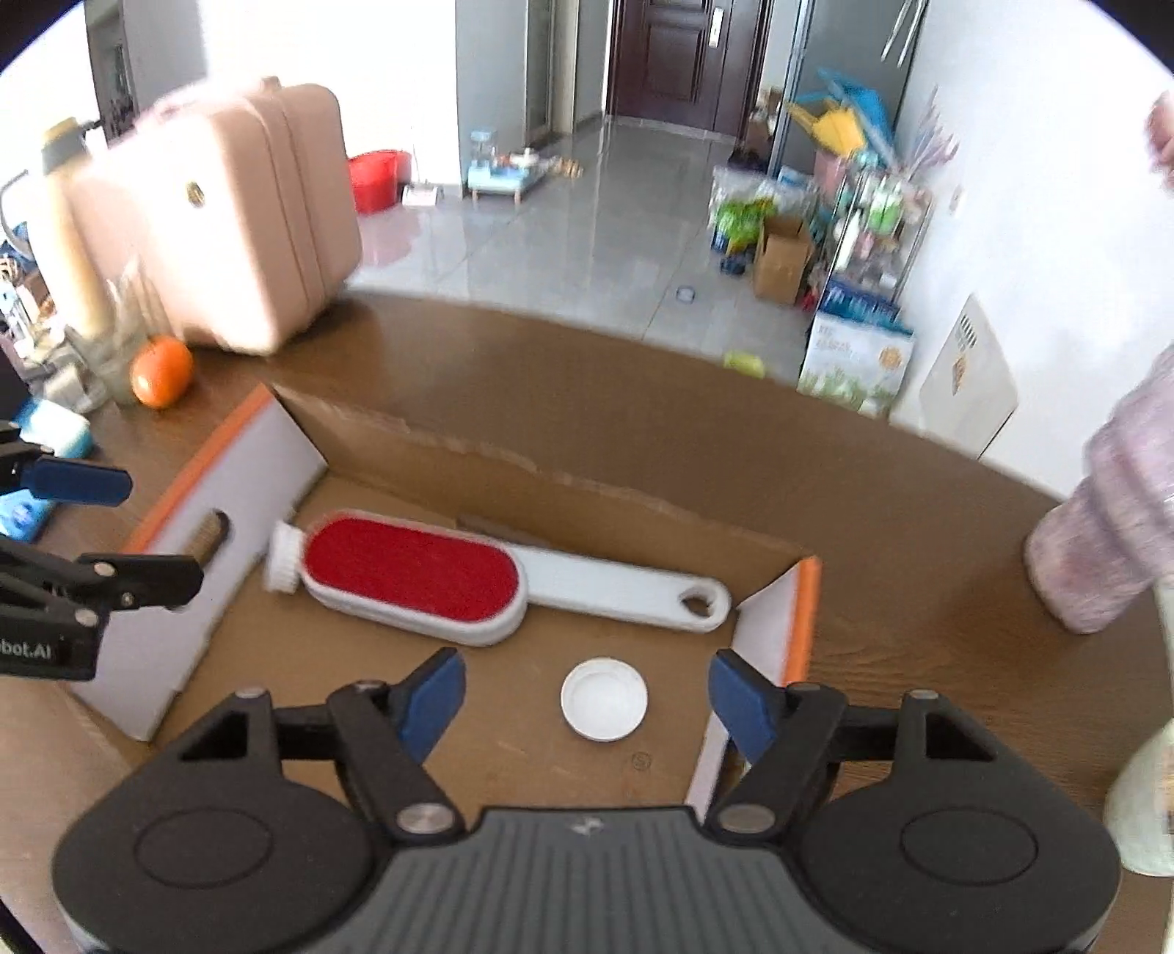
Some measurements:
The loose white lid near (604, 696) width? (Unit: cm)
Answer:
That'd be about 4.3 cm.
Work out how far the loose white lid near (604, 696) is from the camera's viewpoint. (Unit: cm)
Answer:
I'd say 25.7 cm.
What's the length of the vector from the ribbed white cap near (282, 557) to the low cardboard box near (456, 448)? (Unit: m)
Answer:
roughly 0.116 m
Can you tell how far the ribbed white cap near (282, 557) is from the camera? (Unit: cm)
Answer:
Roughly 26.8 cm from the viewpoint.
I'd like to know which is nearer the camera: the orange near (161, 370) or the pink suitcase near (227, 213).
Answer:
The pink suitcase is closer to the camera.
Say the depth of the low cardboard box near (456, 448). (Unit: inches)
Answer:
About 10.9 in.
